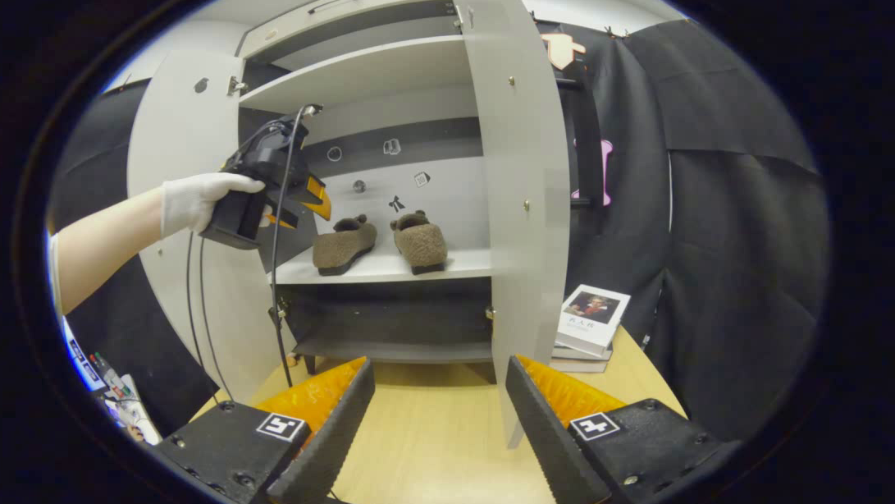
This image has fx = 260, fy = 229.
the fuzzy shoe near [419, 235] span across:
0.07m
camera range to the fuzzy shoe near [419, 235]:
0.40m
